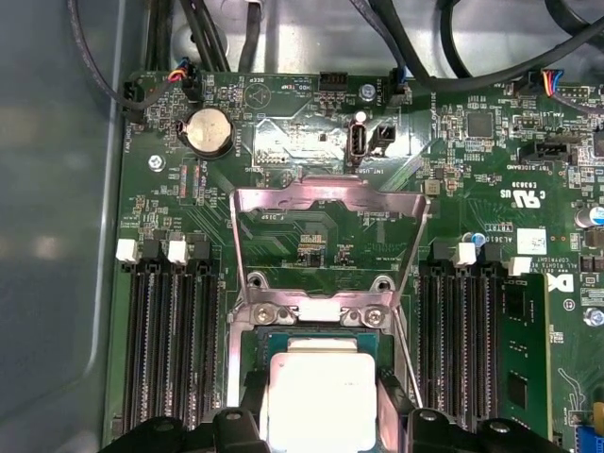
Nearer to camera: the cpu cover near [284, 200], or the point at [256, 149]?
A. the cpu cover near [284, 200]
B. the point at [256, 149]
A.
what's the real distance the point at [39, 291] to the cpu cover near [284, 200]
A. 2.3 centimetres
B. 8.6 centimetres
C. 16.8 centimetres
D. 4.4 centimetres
B.
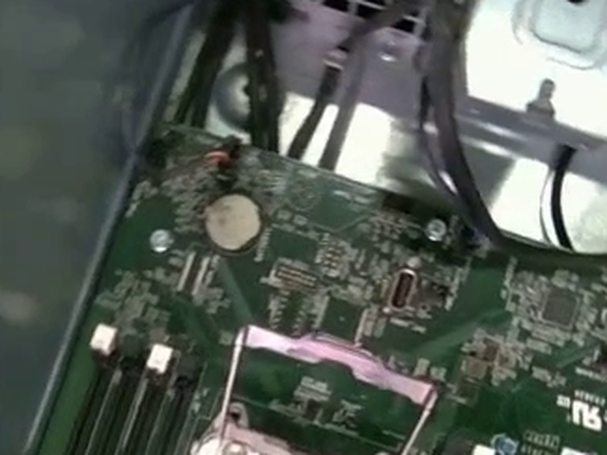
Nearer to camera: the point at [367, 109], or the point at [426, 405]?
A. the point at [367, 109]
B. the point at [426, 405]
B.
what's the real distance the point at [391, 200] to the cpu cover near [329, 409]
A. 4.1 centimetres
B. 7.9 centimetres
B.
